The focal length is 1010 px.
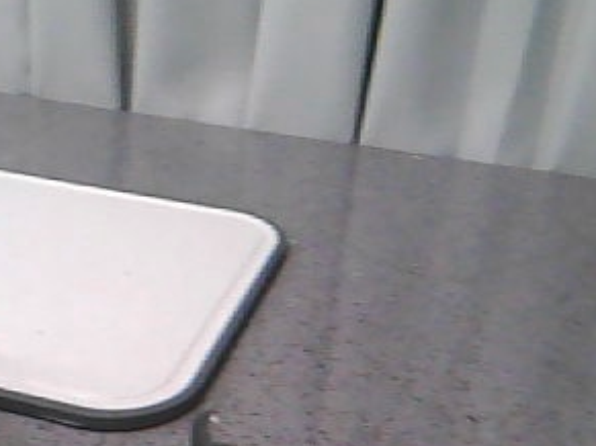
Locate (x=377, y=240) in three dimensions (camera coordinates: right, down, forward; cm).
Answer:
(4.9, 1.1, 64.5)

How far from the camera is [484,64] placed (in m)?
0.78

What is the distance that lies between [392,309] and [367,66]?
293 mm

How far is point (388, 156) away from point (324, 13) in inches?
4.68

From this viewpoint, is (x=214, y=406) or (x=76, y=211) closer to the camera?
(x=214, y=406)

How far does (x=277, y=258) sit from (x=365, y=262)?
0.181 feet

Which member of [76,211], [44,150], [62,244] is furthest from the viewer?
[44,150]

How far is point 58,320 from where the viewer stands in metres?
0.50

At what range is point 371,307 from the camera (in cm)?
56.0

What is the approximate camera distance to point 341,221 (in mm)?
667

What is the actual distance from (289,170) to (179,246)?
0.567 ft

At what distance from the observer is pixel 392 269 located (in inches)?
23.89

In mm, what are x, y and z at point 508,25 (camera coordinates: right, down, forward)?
(150, -143, 765)

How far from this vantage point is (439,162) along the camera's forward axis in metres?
0.79

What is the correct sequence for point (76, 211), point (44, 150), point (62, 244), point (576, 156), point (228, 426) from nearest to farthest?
point (228, 426)
point (62, 244)
point (76, 211)
point (44, 150)
point (576, 156)

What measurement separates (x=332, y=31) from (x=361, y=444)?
0.42 m

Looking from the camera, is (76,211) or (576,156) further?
(576,156)

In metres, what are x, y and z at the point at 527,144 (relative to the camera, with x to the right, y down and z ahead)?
(0.171, -0.059, 0.799)

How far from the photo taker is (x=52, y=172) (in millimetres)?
696

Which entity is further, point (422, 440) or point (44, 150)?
point (44, 150)

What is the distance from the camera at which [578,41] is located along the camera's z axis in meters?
0.75

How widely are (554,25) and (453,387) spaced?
1.204ft

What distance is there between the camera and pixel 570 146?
2.563 ft
